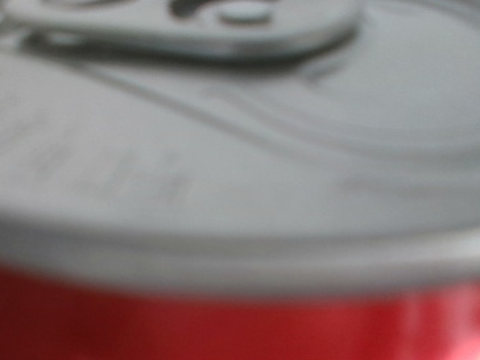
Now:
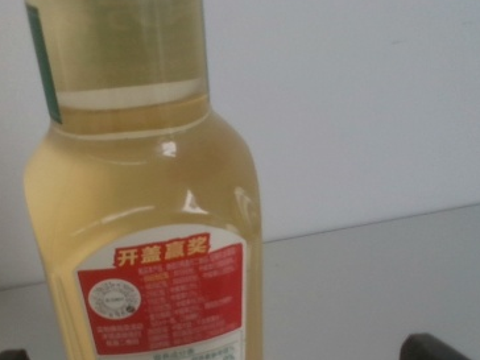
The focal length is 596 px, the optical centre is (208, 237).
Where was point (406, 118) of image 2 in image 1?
out of view
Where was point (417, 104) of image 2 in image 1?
out of view
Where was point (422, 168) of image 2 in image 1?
out of view
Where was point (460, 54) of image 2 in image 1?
out of view
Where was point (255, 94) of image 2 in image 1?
out of view
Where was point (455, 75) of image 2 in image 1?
out of view
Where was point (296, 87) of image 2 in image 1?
out of view
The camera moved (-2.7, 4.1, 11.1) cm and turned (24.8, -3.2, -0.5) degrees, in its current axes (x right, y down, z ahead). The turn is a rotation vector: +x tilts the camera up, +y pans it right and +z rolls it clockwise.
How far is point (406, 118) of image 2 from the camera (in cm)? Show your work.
In image 1: out of view, so can't triangulate
Depth by eye ≈ 33.6 cm
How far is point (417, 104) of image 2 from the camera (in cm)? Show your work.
In image 1: out of view, so can't triangulate
Depth by eye ≈ 33.3 cm
